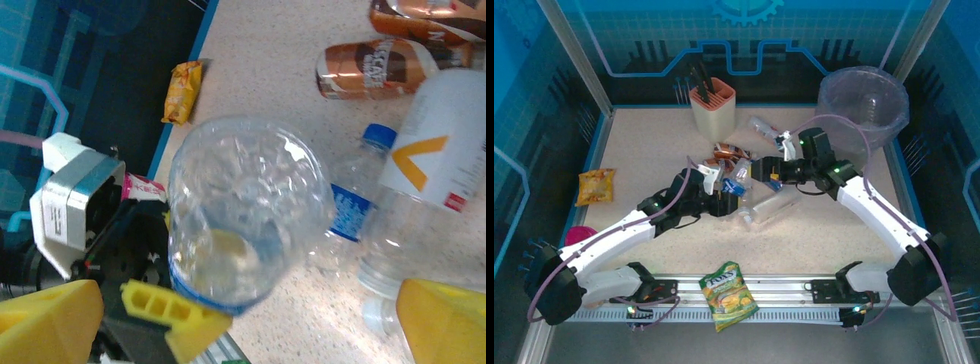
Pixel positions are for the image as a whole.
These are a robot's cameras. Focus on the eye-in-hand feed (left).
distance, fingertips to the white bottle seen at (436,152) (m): 0.194
